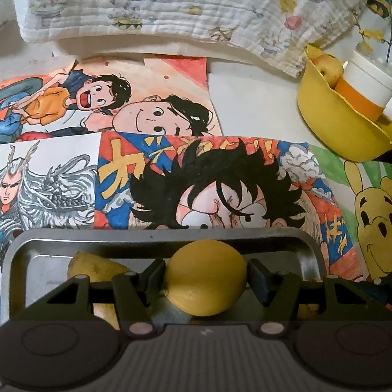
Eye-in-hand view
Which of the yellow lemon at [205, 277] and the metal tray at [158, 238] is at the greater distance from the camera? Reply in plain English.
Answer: The metal tray is more distant.
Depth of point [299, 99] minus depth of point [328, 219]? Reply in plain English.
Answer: By about 7.5 centimetres.
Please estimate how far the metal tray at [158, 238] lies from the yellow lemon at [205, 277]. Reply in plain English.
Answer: approx 6.7 centimetres
